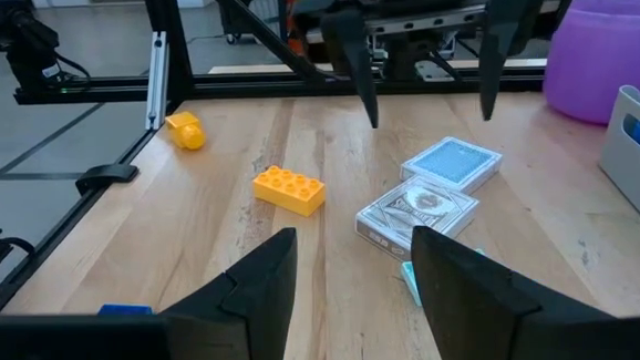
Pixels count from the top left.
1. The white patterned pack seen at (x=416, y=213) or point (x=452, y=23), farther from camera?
the white patterned pack seen at (x=416, y=213)
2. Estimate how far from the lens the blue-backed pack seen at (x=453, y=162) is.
~365mm
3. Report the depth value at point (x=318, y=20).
~249mm
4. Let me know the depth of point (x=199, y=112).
~540mm
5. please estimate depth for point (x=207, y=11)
~4167mm
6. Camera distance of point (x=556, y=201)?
~339mm
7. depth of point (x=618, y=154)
~350mm
